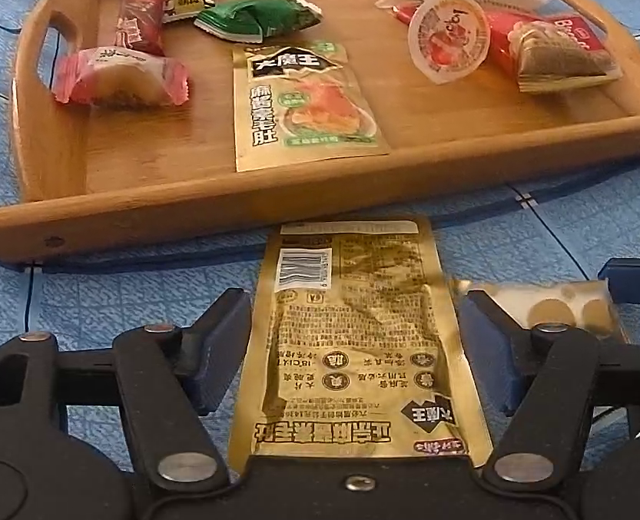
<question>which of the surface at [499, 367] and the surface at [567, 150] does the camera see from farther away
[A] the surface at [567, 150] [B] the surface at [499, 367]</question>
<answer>A</answer>
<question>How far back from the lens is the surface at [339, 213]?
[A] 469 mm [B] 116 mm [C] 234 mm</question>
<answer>C</answer>
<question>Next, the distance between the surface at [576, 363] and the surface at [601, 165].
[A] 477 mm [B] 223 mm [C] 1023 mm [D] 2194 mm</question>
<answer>B</answer>
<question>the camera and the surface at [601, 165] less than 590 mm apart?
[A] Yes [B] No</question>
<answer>A</answer>
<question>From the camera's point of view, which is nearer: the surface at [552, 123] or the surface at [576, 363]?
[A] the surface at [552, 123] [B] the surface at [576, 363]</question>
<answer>B</answer>
